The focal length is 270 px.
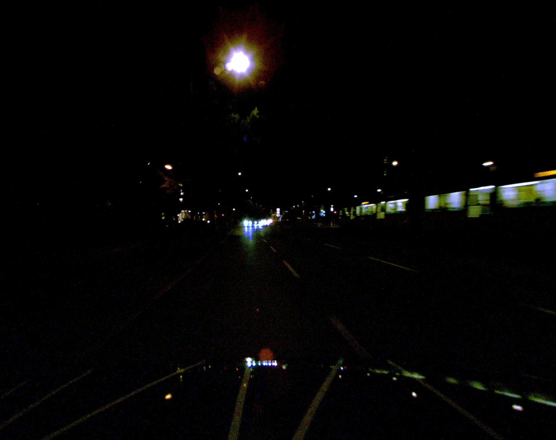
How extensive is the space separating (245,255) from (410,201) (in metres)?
14.7

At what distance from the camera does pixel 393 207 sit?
81.4 ft

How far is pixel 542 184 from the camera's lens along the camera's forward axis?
13893 mm

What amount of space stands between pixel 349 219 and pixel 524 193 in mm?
19669

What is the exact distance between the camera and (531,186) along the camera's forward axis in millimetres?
14800

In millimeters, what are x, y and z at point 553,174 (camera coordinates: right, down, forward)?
(10780, -1760, 11750)

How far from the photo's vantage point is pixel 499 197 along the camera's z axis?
1407 centimetres

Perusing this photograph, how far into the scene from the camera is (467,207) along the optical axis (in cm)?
1926

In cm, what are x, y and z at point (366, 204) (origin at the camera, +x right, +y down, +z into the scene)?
(932, -152, 2965)

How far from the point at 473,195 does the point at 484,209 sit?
1.18 meters

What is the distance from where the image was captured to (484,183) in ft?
49.2

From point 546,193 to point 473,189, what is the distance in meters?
3.72

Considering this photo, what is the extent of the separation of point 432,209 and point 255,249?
1241 cm

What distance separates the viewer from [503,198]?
13917mm

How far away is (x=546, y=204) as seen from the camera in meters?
12.0

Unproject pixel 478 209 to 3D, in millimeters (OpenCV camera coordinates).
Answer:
(10653, -509, 15521)

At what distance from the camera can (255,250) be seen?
15.0 metres
